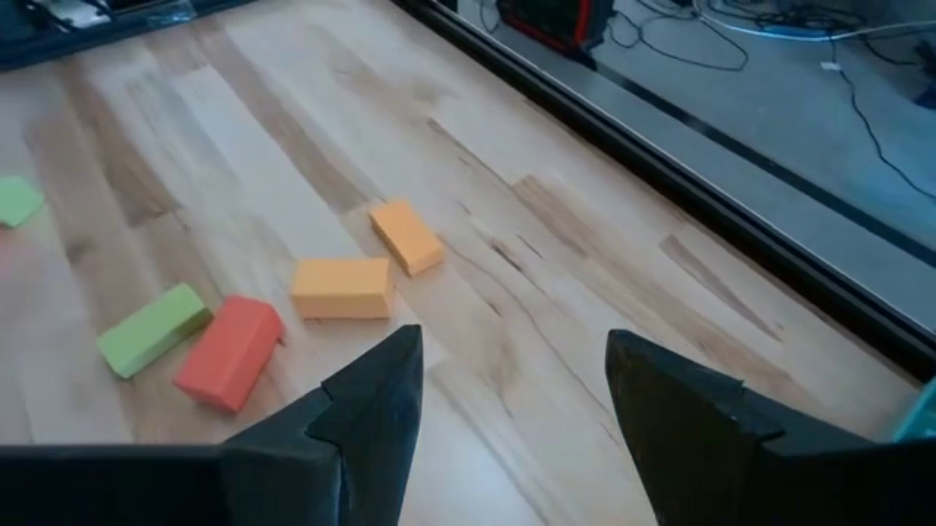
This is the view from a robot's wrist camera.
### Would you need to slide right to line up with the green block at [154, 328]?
Nope.

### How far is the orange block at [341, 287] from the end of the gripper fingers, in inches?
8.4 in.

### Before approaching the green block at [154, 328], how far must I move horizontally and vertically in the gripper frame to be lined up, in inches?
Left 8.4 in; down 3.3 in.

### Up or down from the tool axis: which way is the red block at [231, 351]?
Down.

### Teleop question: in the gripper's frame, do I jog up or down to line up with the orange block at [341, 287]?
Down.

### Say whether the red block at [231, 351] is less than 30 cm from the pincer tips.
Yep.

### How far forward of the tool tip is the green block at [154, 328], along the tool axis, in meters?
0.166 m.

